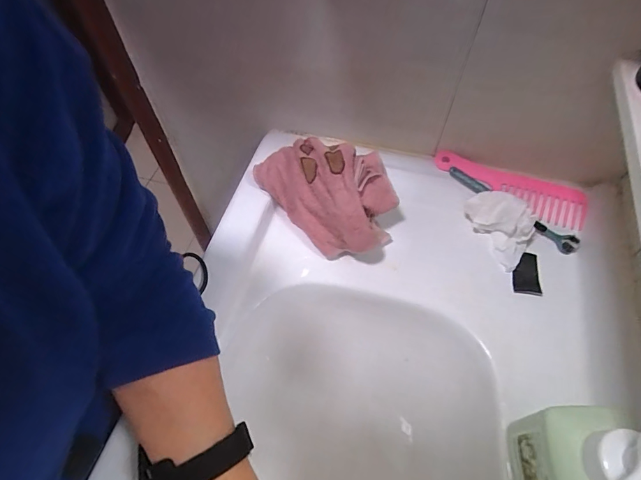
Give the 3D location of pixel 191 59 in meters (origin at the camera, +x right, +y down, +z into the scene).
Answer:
(-0.188, -0.263, 0.577)

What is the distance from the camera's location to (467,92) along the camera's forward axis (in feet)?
1.558

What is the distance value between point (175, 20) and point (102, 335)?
1.453ft

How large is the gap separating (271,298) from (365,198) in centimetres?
17.4

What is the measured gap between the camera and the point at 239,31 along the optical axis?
1.662ft

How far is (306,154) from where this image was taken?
514 millimetres

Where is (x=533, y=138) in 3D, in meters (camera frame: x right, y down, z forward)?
(0.288, -0.138, 0.537)

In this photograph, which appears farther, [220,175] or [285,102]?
[220,175]

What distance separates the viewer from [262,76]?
55.7 centimetres

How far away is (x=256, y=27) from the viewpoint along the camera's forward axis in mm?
489

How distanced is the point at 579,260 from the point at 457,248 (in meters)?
0.147

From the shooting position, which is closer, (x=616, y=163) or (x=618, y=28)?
(x=618, y=28)

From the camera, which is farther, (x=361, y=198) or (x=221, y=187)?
(x=221, y=187)

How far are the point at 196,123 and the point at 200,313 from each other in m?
0.442

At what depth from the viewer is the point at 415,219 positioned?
55.6 cm

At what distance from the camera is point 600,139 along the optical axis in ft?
1.625

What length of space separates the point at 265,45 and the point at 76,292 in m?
0.392

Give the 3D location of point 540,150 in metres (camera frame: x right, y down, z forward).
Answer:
(0.303, -0.123, 0.544)

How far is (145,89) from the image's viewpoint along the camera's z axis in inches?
24.94

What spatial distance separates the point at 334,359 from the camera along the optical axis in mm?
528

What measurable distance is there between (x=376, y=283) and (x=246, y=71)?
13.71 inches

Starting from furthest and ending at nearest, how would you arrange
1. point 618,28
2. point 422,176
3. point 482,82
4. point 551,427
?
point 422,176
point 482,82
point 618,28
point 551,427

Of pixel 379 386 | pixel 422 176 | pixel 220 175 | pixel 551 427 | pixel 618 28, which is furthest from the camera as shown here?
pixel 220 175
